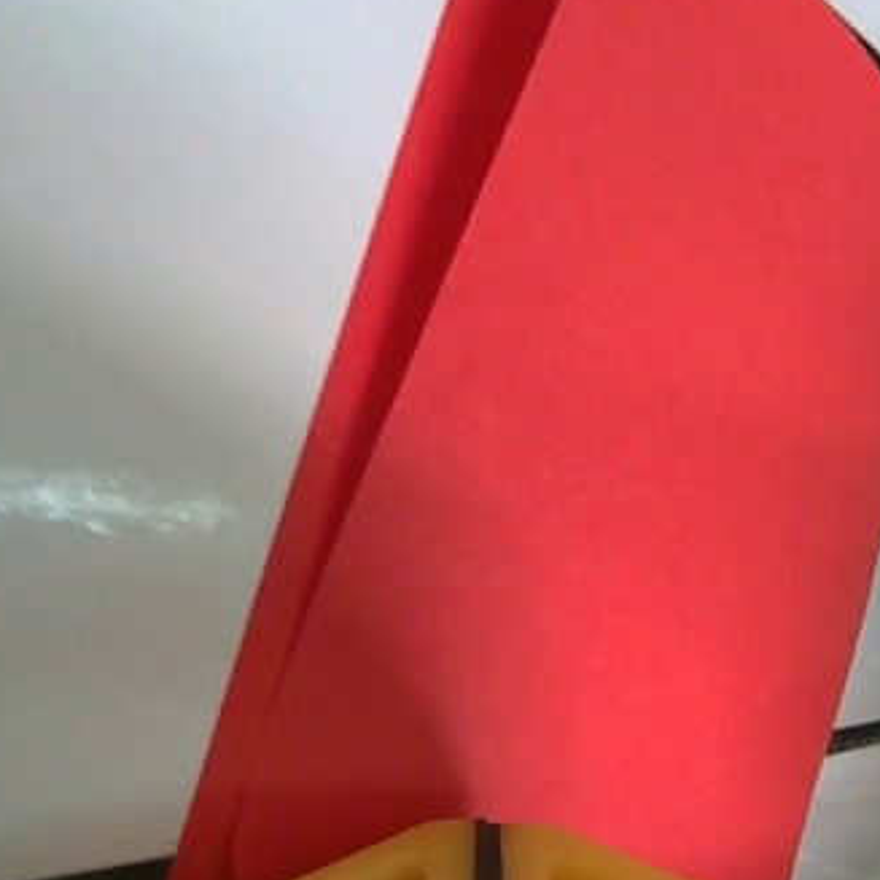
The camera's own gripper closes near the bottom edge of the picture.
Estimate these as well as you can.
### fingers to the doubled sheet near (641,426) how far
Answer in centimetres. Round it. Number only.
5

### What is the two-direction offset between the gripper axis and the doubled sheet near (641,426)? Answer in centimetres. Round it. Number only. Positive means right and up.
(2, 3)

